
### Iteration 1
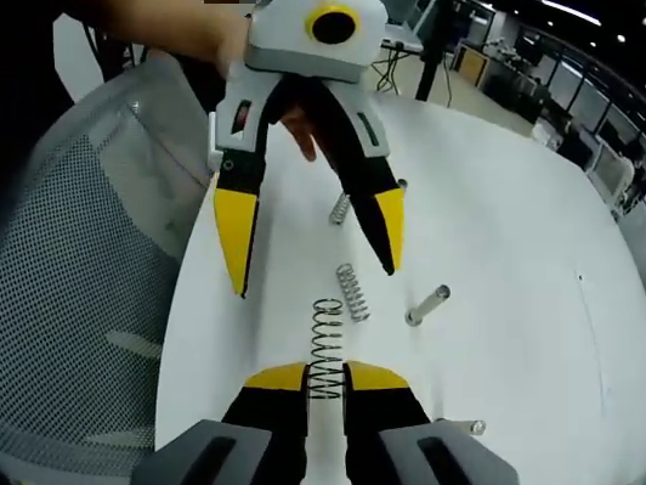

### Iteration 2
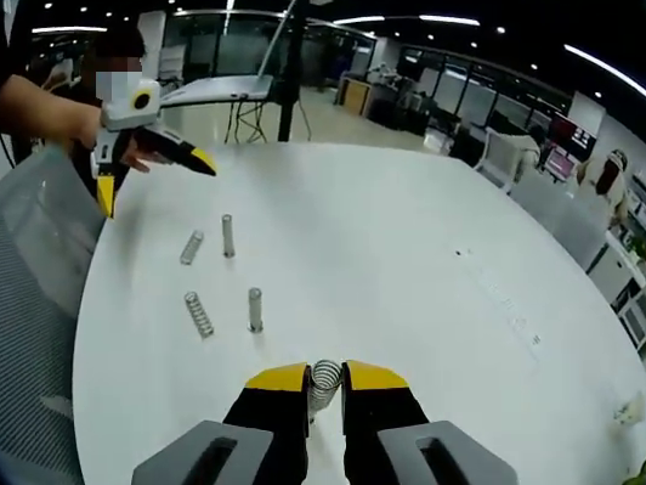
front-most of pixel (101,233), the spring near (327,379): The spring near (327,379).
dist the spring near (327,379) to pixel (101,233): 40.0 cm.
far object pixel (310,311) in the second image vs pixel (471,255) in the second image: Pixel (471,255) in the second image.
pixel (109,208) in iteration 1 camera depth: 17.9 cm.
